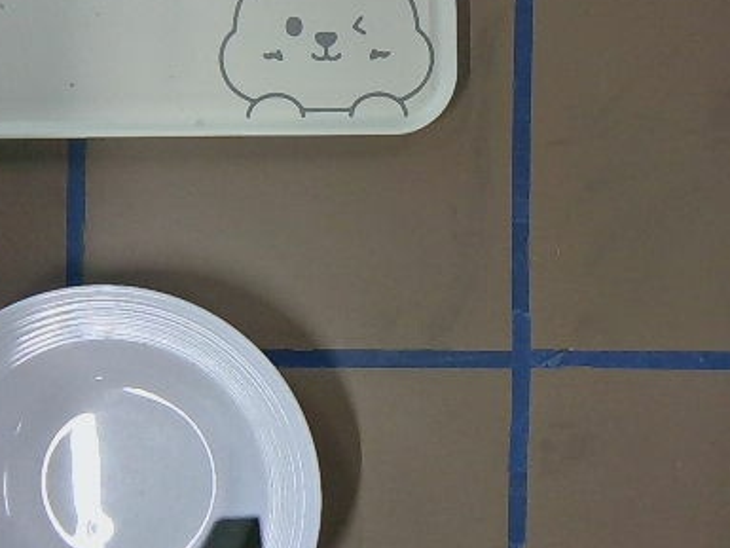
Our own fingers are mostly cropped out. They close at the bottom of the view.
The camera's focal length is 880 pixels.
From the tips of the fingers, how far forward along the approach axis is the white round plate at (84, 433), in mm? 310
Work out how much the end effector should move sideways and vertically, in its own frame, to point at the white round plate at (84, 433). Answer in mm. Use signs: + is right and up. [-218, -97]
